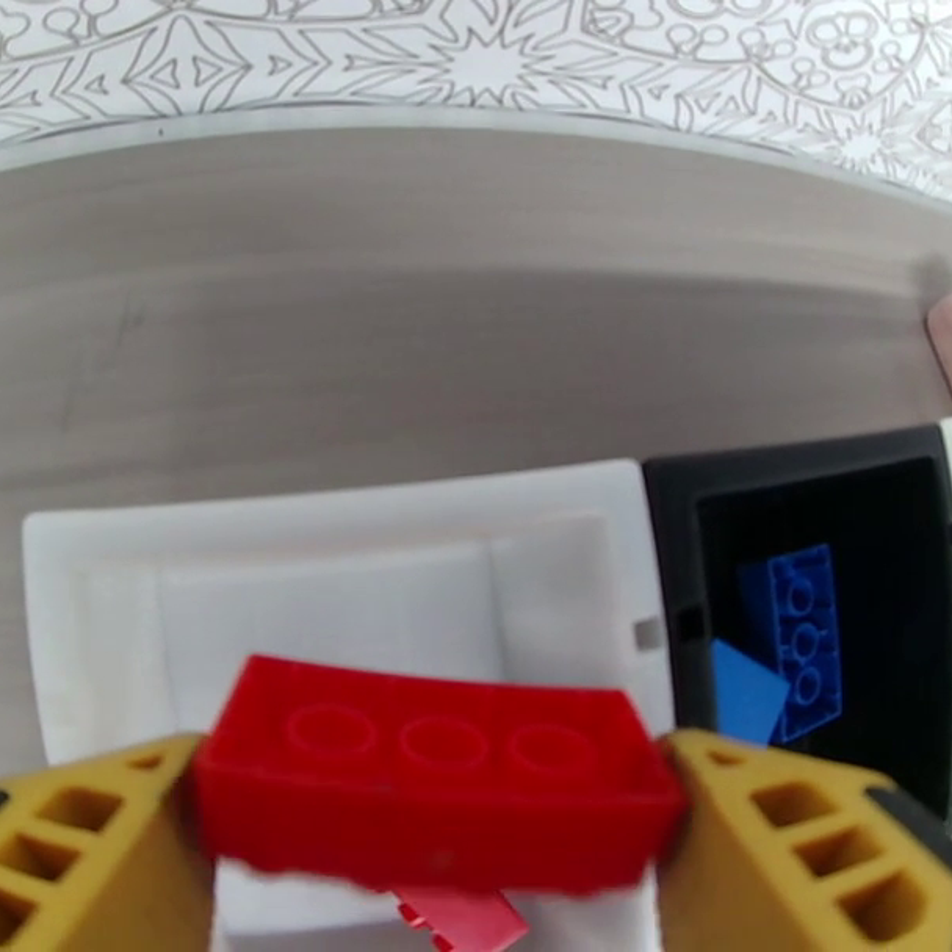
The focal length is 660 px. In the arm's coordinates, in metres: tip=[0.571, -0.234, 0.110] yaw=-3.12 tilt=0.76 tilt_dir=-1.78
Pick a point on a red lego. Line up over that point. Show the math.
Red lego: at (440, 775)
Where the gripper would land: (439, 774)
Gap right in the picture ≈ -0.005 m
Gap up in the picture ≈ 0.005 m
Picture right, in the arm's axes = (cos(yaw), sin(yaw)) = (cos(-3.12), sin(-3.12)) = (-1.000, -0.022)
Picture up, in the arm's axes = (-sin(yaw), cos(yaw)) = (0.022, -1.000)
Move = gap right × picture right + gap up × picture up = -0.005 × (-1.000, -0.022) + 0.005 × (0.022, -1.000) = (0.005, -0.005) m
New position = tip + move = (0.571, -0.234) + (0.005, -0.005) = (0.576, -0.239) m
Length of the move = √(0.005² + (-0.005)²) = 0.007 m
Lined up already (within 0.02 m)? 0.007 < 0.02, so yes
